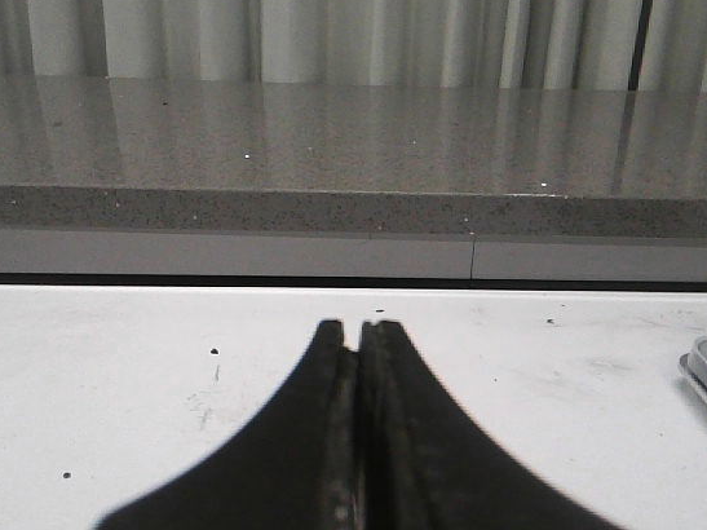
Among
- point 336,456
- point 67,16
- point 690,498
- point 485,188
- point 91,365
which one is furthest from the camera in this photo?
point 67,16

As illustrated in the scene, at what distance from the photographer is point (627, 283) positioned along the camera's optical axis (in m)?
0.607

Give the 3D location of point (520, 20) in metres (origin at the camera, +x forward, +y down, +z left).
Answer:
(1.024, -0.405, -0.276)

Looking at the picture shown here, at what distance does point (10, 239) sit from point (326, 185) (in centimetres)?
29.1

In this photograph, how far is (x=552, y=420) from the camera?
0.425 metres

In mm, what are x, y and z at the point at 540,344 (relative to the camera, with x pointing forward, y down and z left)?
(510, 63, -150)

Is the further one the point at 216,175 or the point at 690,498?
the point at 216,175

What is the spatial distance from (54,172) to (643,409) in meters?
0.535

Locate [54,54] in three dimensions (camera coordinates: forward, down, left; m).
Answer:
(1.085, -0.361, 0.512)

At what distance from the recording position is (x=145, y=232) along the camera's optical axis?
0.583 meters

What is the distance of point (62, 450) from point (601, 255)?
0.466m

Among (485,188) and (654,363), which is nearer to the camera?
(654,363)

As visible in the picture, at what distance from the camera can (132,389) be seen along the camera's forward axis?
45.2 cm

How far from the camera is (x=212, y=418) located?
42.3cm

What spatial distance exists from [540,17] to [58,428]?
3.172 feet

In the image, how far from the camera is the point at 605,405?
44.0 centimetres

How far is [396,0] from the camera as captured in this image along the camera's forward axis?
101.3 cm

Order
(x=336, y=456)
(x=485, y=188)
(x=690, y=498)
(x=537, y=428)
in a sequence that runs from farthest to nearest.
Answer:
1. (x=485, y=188)
2. (x=537, y=428)
3. (x=690, y=498)
4. (x=336, y=456)

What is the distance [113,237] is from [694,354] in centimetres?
48.4

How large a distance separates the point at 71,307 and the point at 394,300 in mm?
281

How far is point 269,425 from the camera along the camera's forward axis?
0.082m

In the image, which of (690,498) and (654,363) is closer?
(690,498)

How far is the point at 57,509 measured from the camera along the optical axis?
353 millimetres
